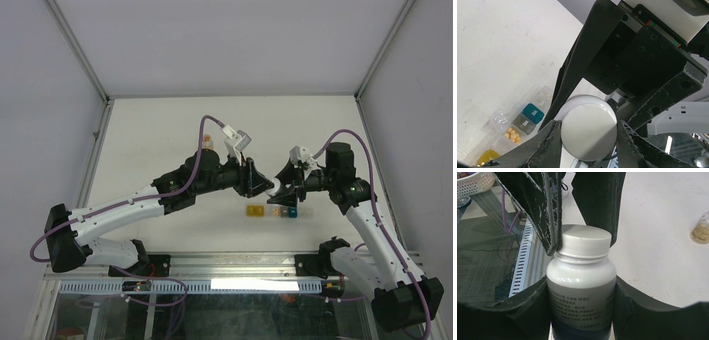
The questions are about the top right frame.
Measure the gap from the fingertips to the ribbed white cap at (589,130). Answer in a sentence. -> The distance separating the ribbed white cap at (589,130) from the fingertips is 0.5 inches.
